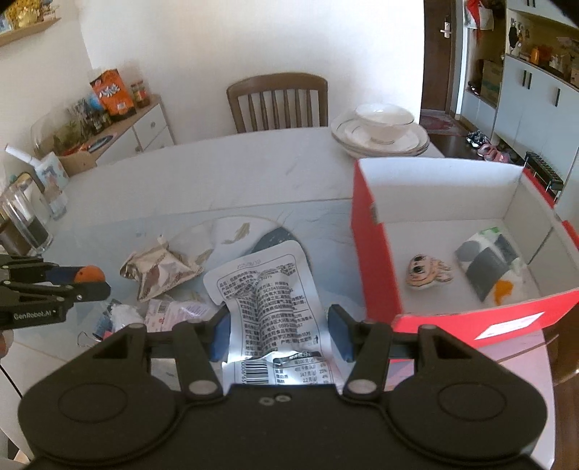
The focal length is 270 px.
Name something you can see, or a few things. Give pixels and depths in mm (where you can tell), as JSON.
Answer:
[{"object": "white printed snack packet", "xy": [268, 289]}, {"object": "patterned pouch", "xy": [492, 264], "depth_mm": 241}, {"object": "wooden chair", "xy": [279, 101], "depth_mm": 1066}, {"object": "bowl", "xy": [380, 127], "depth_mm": 409}, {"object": "crumpled silver bag", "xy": [159, 268], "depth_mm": 312}, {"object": "red box", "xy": [376, 253], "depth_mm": 229}]

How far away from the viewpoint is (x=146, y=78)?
953mm

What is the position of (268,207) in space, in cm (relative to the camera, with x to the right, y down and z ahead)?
(-2.7, -6.1, 41.3)

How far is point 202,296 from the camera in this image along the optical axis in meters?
0.315

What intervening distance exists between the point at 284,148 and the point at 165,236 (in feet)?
0.981

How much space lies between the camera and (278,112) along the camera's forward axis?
1.103 meters

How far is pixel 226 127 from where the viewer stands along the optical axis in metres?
1.183

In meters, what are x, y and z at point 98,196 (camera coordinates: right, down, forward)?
(-0.458, -0.123, 0.532)

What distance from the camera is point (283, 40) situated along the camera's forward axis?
0.868m

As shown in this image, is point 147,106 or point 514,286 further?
point 147,106

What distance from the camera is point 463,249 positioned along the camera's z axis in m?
0.282

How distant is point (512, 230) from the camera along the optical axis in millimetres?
307

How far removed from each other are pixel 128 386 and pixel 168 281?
0.936 ft

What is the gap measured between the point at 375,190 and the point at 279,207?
15.3 cm

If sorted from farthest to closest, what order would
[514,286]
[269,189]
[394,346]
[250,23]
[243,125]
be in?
[243,125]
[250,23]
[269,189]
[514,286]
[394,346]

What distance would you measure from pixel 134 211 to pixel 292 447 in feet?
1.753

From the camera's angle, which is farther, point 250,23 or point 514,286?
point 250,23

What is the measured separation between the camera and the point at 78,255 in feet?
1.340
